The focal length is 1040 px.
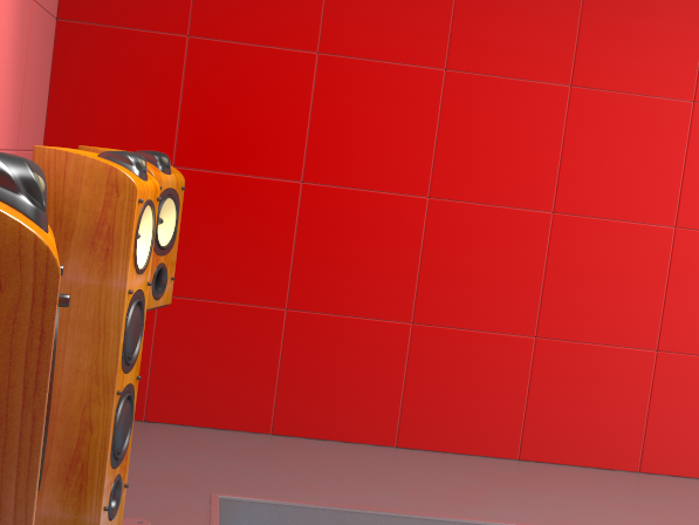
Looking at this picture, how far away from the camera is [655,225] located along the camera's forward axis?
4.21 m

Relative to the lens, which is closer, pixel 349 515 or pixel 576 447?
pixel 349 515

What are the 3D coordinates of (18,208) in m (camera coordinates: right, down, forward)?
(-0.25, -0.04, 0.75)

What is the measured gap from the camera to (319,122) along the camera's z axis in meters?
4.00

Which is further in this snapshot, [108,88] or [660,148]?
[660,148]

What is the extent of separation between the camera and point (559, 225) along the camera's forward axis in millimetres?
4155

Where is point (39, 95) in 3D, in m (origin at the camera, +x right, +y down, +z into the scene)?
(-1.12, -0.60, 3.66)

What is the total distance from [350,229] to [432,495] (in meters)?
1.06

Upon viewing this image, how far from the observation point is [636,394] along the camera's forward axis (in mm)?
4270

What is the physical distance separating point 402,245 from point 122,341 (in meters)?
2.07

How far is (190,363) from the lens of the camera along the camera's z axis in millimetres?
4031

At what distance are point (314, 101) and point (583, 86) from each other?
1.06 m

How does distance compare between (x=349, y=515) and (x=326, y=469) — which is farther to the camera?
(x=326, y=469)

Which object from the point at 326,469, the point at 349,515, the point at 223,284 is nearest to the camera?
the point at 349,515

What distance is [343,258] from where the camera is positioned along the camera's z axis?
13.3 feet

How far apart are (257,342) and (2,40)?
1.59m

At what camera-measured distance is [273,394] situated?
4.08m

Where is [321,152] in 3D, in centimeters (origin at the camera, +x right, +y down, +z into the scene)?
(-11, -42, 401)

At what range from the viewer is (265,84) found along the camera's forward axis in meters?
3.96

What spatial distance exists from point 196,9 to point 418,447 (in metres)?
1.92

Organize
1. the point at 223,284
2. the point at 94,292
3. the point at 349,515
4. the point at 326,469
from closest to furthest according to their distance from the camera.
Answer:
the point at 94,292 → the point at 349,515 → the point at 326,469 → the point at 223,284

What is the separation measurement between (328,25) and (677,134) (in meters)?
1.45

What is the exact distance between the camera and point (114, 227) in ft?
6.94
